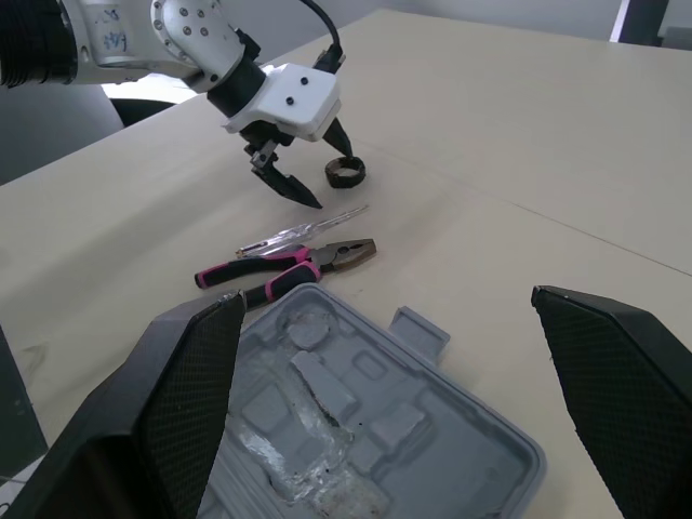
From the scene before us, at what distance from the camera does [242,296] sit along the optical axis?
0.325 ft

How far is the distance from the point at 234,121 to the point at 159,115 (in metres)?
0.348

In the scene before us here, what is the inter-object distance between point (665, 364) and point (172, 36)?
1.077 feet

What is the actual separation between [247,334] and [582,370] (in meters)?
0.245

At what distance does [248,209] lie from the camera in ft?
1.386

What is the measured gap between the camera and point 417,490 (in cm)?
21.4

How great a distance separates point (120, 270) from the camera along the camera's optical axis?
38.7 cm

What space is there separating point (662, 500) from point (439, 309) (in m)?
0.238

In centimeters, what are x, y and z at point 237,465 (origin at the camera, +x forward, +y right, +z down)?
(23.6, -6.1, 11.3)

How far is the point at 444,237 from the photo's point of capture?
350 mm

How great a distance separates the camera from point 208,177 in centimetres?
47.6

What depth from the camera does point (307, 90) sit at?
32.2 cm

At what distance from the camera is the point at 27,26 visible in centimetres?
24.1

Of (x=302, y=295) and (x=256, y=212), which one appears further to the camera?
(x=256, y=212)

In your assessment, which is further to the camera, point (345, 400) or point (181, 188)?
point (181, 188)

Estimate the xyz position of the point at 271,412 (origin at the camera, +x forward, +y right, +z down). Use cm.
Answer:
(25.9, -4.5, 9.1)

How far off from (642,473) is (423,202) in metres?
0.333

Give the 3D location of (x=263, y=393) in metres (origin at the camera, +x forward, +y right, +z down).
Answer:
(0.270, -0.053, 0.082)

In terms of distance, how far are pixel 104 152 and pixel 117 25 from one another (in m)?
0.337

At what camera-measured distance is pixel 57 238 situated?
43.8 centimetres

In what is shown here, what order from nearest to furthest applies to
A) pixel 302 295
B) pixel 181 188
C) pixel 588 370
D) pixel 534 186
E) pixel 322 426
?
pixel 588 370
pixel 322 426
pixel 302 295
pixel 534 186
pixel 181 188

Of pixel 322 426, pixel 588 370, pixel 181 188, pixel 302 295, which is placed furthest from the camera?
pixel 181 188
